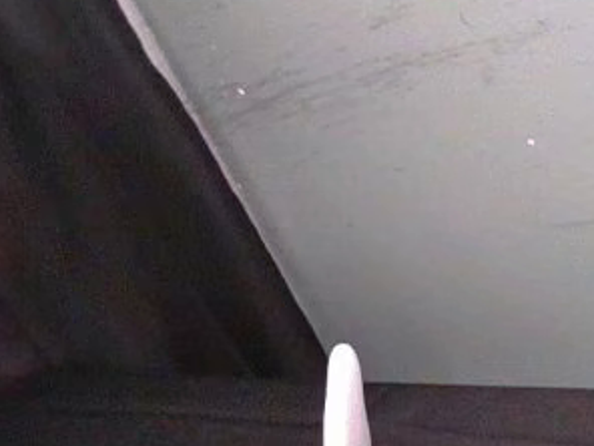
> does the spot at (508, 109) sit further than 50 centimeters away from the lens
yes
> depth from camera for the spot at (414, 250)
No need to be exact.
roughly 90 centimeters
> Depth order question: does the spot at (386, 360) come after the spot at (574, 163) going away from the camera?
yes
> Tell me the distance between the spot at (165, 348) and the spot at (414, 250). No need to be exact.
roughly 36 centimeters
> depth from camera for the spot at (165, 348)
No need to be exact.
roughly 103 centimeters
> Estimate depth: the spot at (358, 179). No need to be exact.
roughly 89 centimeters
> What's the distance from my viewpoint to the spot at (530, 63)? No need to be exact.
roughly 69 centimeters
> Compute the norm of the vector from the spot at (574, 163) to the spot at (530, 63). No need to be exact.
roughly 10 centimeters
